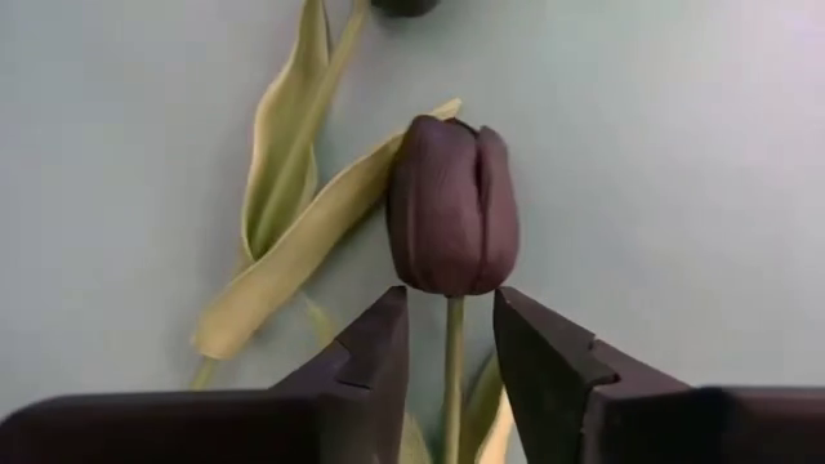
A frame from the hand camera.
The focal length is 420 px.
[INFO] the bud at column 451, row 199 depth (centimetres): 9.6
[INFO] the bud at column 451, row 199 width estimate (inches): 1.3
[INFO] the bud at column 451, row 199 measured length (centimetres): 4.5
